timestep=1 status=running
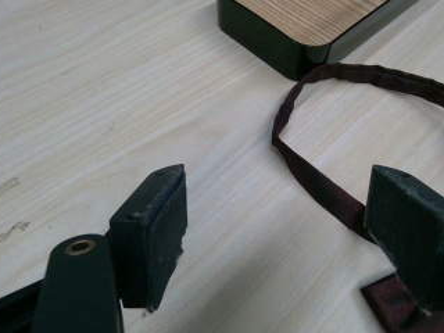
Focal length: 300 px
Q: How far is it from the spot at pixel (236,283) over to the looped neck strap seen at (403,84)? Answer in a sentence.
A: As the crow flies, the spot at pixel (236,283) to the looped neck strap seen at (403,84) is 16.9 cm.
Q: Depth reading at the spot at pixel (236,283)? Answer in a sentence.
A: The distance between the lens and the spot at pixel (236,283) is 14.2 cm.
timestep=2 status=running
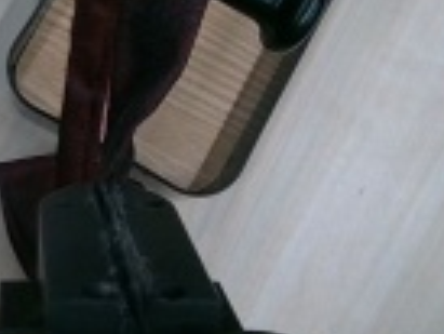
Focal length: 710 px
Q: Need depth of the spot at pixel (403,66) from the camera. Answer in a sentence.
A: The distance between the lens and the spot at pixel (403,66) is 33.5 cm.
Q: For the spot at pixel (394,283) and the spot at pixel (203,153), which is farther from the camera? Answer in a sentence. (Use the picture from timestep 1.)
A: Of the spot at pixel (394,283) and the spot at pixel (203,153), the more remote from the camera is the spot at pixel (203,153).
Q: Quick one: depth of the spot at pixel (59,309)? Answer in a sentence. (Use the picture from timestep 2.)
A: The camera sees the spot at pixel (59,309) at a depth of 7.9 cm.
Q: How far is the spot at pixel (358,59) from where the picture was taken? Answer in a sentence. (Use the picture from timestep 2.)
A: The camera depth at the spot at pixel (358,59) is 33.0 cm.
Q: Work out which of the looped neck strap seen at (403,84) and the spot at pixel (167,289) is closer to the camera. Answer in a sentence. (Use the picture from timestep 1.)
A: Of the looped neck strap seen at (403,84) and the spot at pixel (167,289), the camera is closer to the spot at pixel (167,289).
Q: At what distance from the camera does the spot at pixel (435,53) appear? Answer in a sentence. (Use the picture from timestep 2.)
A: The distance from the camera to the spot at pixel (435,53) is 34.0 cm.
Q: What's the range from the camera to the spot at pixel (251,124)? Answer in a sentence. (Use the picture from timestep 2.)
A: The camera depth at the spot at pixel (251,124) is 29.6 cm.
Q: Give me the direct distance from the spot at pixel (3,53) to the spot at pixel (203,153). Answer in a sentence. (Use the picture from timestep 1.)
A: As the crow flies, the spot at pixel (3,53) to the spot at pixel (203,153) is 15.8 cm.
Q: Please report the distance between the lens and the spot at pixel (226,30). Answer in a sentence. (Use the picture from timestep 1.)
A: As far as I can tell, the spot at pixel (226,30) is 22.5 cm from the camera.
